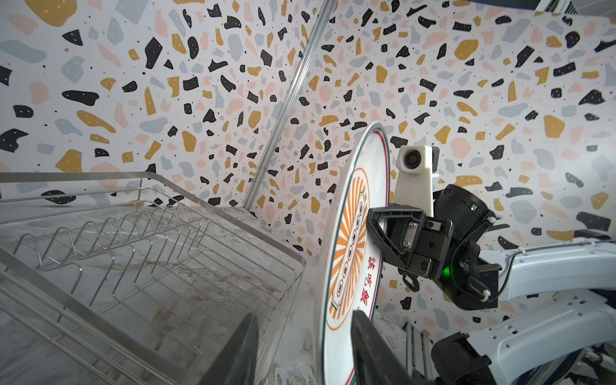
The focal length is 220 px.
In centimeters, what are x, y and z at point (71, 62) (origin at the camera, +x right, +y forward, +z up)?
(-42.0, 38.9, 23.8)

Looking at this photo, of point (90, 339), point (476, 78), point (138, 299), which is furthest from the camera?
point (476, 78)

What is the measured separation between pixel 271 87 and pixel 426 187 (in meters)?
0.713

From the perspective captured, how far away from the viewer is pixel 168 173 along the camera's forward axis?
2.053 ft

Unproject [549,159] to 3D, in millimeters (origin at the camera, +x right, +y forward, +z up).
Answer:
(680, 597, 115)

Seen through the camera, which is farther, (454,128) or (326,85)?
(326,85)

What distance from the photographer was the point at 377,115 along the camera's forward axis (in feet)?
2.581

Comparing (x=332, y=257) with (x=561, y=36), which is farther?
(x=561, y=36)

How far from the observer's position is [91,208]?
0.452m

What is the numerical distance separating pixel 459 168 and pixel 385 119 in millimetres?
285

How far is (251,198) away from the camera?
3.137ft

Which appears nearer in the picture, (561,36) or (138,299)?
(138,299)

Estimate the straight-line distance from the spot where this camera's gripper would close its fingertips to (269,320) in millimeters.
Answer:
374

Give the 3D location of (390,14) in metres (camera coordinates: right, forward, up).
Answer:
(0.310, 0.772, 0.632)

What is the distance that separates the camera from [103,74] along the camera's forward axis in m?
0.429

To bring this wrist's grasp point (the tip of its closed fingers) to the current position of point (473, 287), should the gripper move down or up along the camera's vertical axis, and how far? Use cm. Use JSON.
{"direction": "down", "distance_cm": 5.6}

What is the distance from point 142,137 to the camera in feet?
1.748

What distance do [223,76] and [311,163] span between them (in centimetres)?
40.8

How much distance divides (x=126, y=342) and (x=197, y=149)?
1.913 feet

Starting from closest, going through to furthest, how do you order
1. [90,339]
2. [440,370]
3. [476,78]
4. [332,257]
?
[332,257]
[90,339]
[440,370]
[476,78]

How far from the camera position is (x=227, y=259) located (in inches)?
20.72

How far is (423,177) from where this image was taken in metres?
0.255

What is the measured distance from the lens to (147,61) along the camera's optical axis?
0.476 m

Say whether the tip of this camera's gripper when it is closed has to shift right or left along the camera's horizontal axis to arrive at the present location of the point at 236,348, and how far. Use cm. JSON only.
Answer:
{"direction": "left", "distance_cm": 2.2}

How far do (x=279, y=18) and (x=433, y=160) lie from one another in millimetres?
712

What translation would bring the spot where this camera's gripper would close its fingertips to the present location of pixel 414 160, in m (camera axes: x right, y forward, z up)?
(0.134, 0.167, 0.099)

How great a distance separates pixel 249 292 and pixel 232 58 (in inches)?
23.78
